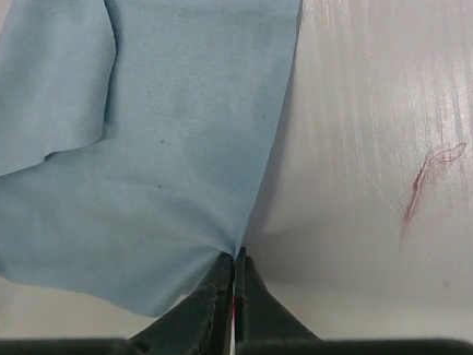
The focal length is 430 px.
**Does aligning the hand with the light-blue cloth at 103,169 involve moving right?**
No

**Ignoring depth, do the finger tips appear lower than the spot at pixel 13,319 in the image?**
No

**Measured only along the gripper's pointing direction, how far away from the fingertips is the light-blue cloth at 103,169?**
0.9 inches

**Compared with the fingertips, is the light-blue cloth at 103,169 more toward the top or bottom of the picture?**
Top

